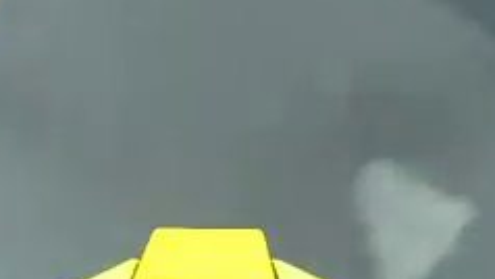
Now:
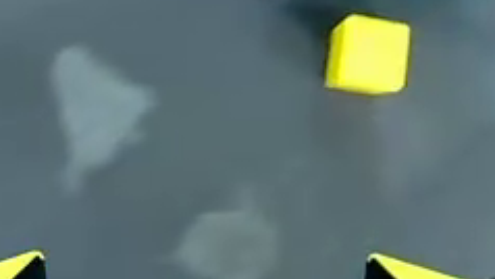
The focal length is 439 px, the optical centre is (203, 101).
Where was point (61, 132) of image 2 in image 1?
[370, 258]
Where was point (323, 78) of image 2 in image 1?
out of view
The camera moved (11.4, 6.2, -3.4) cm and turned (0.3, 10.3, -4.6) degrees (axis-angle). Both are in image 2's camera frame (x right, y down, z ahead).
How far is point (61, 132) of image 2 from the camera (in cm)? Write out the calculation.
In image 1: (370, 258)
Lens distortion: too large to triangulate
Estimated depth ≈ 22.8 cm
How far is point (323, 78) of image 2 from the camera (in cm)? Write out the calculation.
In image 1: out of view, so can't triangulate
Estimated depth ≈ 22.0 cm
